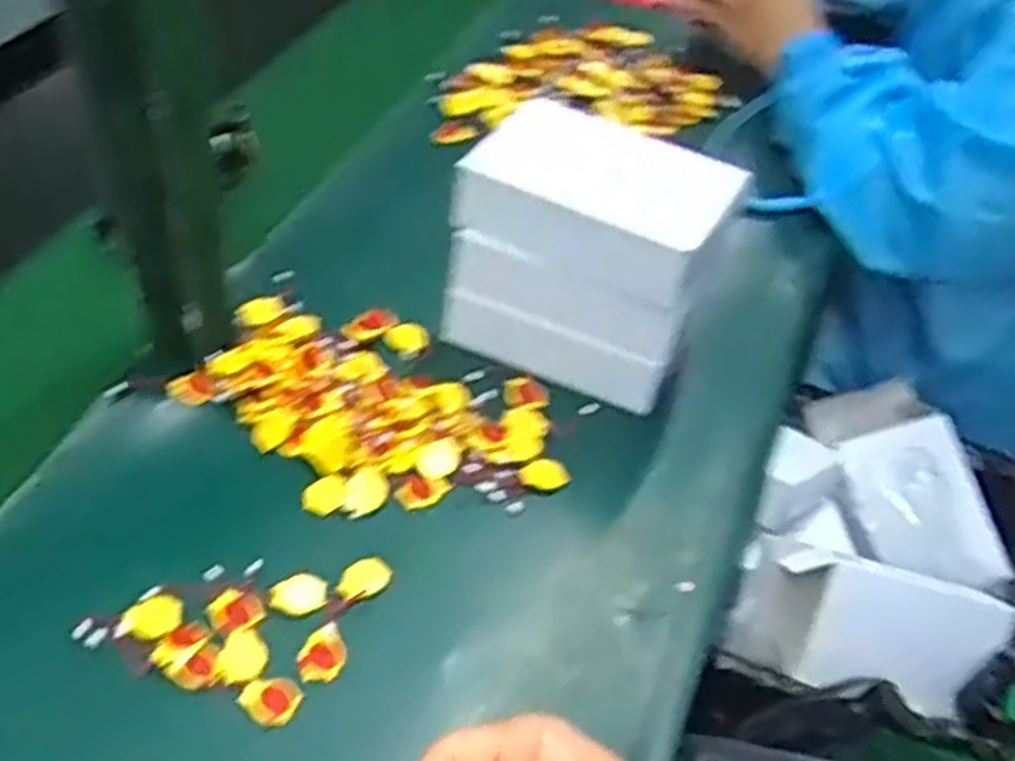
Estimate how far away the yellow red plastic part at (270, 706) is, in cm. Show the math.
Opposite edges: (236, 698), (303, 698)
Physical span ≈ 3.1 cm
Span in the image = 303 - 236 = 67 px
Focal length ≈ 1000 px
Distance = focal length * physical span / span in the image = 1000 * 3.1 / 67 = 46.3 cm
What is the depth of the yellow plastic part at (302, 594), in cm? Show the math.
Opposite edges: (269, 594), (327, 594)
Physical span ≈ 2.9 cm
Span in the image = 327 - 269 = 58 px
Distance = focal length * physical span / span in the image = 1000 * 2.9 / 58 = 50.0 cm
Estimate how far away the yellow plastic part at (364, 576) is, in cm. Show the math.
Opposite edges: (337, 595), (389, 565)
Physical span ≈ 3.0 cm
Span in the image = sqrt((389 - 337)^2 + (595 - 565)^2) = 60 px
Distance = focal length * physical span / span in the image = 1000 * 3.0 / 60 = 50.0 cm
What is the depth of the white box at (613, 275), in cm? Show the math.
Opposite edges: (450, 199), (689, 289)
Physical span ≈ 15.2 cm
Span in the image = sqrt((689 - 450)^2 + (289 - 199)^2) = 255 px
Distance = focal length * physical span / span in the image = 1000 * 15.2 / 255 = 59.6 cm
